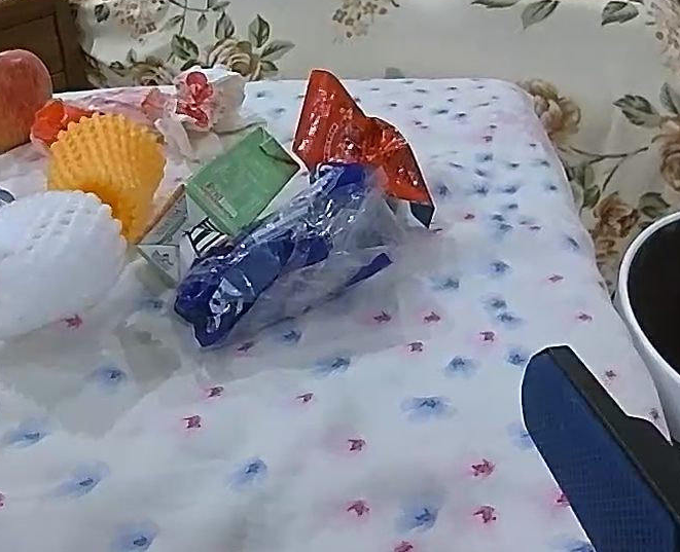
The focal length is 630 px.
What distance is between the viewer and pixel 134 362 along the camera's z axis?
0.252 m

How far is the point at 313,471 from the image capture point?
20.6 centimetres

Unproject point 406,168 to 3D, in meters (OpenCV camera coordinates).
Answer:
(0.033, -0.052, 0.306)

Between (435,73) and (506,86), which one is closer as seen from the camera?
(506,86)

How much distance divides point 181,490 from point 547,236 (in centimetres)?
21.0

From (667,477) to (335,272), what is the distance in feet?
0.627

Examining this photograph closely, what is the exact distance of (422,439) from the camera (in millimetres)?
215

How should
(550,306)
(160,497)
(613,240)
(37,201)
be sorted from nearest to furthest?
(160,497) → (37,201) → (550,306) → (613,240)

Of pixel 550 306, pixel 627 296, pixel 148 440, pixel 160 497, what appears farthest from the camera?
pixel 627 296

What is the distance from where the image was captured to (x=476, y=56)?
0.950m

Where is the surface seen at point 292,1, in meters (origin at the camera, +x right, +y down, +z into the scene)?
(-0.082, -0.511, 1.105)

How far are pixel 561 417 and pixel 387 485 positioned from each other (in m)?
0.110

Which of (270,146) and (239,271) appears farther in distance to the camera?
(270,146)

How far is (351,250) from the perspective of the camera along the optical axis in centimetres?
25.8

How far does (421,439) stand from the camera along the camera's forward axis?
0.216 meters

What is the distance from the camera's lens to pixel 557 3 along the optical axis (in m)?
0.876

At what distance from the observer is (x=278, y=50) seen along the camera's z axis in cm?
115.0

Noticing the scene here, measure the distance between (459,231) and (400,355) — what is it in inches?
3.83

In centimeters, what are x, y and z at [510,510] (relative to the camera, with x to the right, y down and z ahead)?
(5.5, 7.6, 18.8)

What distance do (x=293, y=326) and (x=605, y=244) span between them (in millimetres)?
793

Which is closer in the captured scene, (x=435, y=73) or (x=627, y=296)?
(x=627, y=296)

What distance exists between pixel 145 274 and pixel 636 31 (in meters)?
0.832

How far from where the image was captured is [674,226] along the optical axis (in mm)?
350
